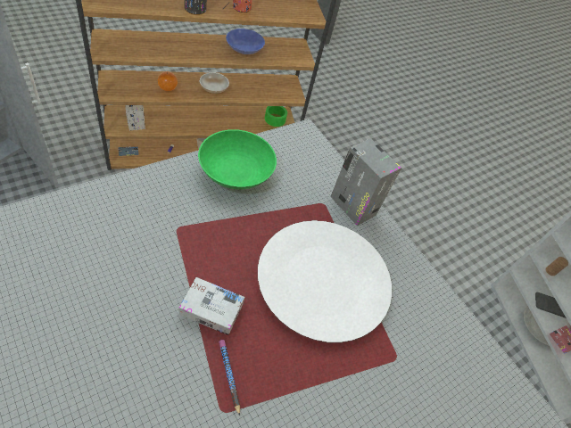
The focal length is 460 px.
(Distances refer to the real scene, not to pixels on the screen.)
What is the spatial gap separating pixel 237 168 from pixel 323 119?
1541mm

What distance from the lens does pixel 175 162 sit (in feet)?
3.37

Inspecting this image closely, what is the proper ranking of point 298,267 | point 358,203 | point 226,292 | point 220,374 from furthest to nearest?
point 358,203
point 298,267
point 226,292
point 220,374

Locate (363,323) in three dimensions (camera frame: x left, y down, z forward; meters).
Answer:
(-0.144, 0.201, 0.853)

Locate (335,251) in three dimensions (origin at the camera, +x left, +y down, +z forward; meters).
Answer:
(-0.103, 0.078, 0.951)

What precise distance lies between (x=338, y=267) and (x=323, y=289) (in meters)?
0.06

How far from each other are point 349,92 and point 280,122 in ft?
2.53

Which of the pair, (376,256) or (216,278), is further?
(376,256)

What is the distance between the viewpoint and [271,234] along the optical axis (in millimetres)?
954

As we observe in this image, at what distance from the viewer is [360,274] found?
928 mm

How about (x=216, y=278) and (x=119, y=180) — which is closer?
(x=216, y=278)

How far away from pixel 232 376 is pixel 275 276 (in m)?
0.20

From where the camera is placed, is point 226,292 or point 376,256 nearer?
point 226,292

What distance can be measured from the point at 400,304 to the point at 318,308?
0.548 ft

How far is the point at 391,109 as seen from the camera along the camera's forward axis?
8.725ft

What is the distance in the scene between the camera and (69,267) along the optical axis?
0.83 metres

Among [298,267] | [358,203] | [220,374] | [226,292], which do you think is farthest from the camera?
[358,203]

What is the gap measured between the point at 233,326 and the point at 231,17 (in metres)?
1.18

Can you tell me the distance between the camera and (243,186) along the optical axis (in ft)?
3.14

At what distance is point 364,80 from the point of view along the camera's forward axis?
109.58 inches

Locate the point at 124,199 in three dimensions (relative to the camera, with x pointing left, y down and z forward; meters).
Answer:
(0.328, -0.030, 0.944)

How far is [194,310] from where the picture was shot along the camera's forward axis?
2.606ft

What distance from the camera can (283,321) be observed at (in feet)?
2.70
